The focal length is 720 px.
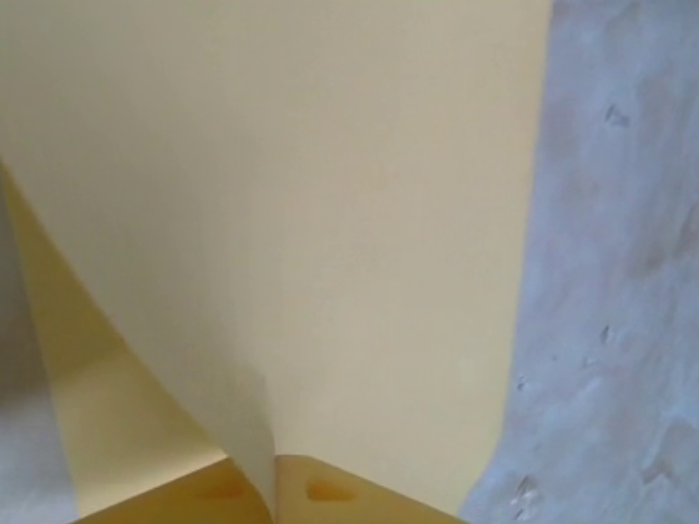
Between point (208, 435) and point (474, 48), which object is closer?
point (208, 435)

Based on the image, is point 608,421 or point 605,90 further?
point 608,421

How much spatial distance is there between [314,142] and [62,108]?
0.159ft

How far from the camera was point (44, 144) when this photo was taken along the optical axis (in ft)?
0.315

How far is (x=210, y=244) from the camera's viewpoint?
0.121 m

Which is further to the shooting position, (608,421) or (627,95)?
(608,421)

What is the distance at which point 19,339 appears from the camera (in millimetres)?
100

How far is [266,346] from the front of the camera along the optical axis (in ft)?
0.449

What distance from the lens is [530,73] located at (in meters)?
0.172

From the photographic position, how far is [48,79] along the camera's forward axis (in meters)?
0.094

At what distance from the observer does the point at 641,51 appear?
20.7 cm

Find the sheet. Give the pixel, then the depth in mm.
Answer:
(248, 59), 117 mm

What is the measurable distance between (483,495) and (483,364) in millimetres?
43

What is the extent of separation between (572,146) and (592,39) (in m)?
0.028

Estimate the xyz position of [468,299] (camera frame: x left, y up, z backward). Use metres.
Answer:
(-0.028, -0.009, -0.178)

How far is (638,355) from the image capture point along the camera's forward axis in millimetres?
260

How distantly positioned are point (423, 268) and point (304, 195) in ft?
0.134

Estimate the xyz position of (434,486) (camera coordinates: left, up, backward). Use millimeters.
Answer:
(-21, -58, -190)
